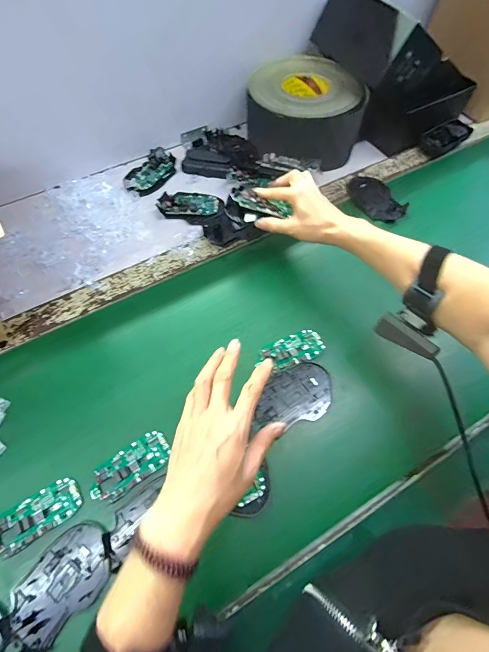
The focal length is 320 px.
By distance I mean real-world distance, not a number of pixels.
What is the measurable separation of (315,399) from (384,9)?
0.618 meters

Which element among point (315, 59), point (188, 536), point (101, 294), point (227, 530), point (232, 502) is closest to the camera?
point (188, 536)

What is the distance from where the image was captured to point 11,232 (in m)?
0.527

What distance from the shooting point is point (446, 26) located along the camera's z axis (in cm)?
66.4

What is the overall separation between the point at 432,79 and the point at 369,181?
0.196 m

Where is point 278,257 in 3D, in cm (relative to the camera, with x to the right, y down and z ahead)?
(5.5, -11.2, 51.5)

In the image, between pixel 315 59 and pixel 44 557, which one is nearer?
pixel 44 557

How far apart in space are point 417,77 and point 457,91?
0.389 feet

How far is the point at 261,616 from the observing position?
30.9cm

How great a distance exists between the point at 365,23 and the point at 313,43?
0.316 ft

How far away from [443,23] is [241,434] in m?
0.929

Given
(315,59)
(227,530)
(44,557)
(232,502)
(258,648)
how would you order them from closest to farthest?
(232,502) < (258,648) < (44,557) < (227,530) < (315,59)

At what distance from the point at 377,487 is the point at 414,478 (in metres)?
0.075

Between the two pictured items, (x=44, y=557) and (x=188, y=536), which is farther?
(x=44, y=557)

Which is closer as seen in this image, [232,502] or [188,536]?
[188,536]

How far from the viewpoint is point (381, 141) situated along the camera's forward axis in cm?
63.3

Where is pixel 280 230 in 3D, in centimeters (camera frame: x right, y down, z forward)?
(5.0, -13.3, 43.9)

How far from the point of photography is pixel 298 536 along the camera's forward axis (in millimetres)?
414

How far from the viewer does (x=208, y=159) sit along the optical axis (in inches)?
22.92

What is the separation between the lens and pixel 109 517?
1.150ft

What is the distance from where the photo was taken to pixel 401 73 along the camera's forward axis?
1.705 ft

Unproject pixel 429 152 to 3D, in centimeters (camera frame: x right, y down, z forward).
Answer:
(37.0, -34.7, 63.1)

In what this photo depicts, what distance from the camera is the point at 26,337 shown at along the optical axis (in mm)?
445
